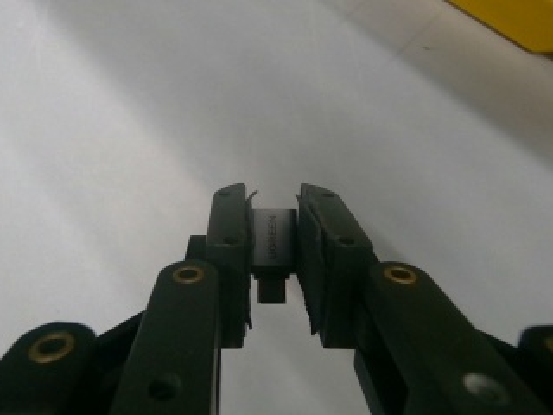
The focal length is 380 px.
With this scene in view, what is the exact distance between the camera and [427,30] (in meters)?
0.18

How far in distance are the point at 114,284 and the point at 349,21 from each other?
160 millimetres

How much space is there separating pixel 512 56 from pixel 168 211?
165mm

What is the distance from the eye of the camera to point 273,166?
0.526 feet

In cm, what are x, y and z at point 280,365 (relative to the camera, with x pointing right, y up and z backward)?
(0.1, -5.8, -13.7)

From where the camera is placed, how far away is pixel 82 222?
6.05 inches

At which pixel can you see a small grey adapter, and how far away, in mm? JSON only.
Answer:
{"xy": [272, 248], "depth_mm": 88}

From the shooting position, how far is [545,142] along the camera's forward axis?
0.530 feet

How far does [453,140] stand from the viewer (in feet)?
0.53

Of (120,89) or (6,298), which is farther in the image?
(120,89)

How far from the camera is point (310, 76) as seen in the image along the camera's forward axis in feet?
0.57

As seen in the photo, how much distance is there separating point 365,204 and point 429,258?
0.03 metres

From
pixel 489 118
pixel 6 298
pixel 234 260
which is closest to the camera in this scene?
pixel 234 260

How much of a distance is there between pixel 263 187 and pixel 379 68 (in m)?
0.08

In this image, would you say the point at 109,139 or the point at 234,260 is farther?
the point at 109,139

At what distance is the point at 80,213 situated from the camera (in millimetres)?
155

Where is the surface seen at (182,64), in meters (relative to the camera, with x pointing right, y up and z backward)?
(-0.045, 0.068, -0.177)

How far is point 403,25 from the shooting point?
0.593 ft
